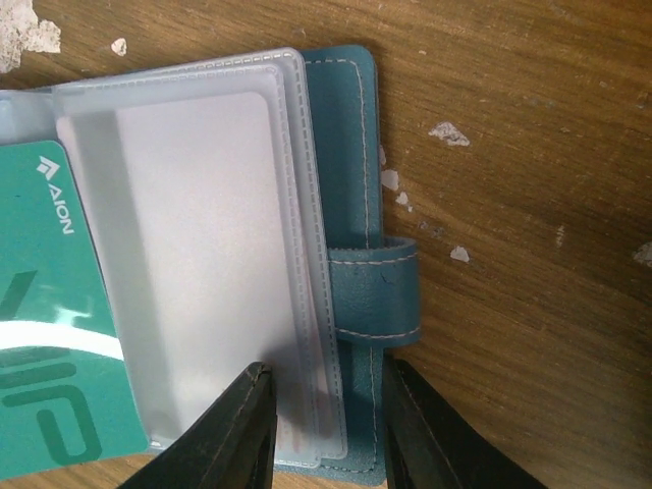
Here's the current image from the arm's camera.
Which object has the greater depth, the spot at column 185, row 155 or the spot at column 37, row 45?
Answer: Checking the spot at column 185, row 155 against the spot at column 37, row 45, the farther from the camera turns out to be the spot at column 37, row 45.
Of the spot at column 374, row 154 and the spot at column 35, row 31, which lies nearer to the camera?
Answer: Measured from the camera, the closer of the spot at column 374, row 154 and the spot at column 35, row 31 is the spot at column 374, row 154.
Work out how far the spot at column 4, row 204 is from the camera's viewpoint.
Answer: In this image, the depth of the spot at column 4, row 204 is roughly 3.6 inches.
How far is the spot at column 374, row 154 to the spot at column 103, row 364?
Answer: Going straight from the spot at column 374, row 154 to the spot at column 103, row 364 covers 3.4 inches.
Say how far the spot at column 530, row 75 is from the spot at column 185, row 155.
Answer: As the crow flies, the spot at column 530, row 75 to the spot at column 185, row 155 is 2.9 inches.
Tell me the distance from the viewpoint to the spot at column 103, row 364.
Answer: The camera sees the spot at column 103, row 364 at a depth of 4.0 inches.
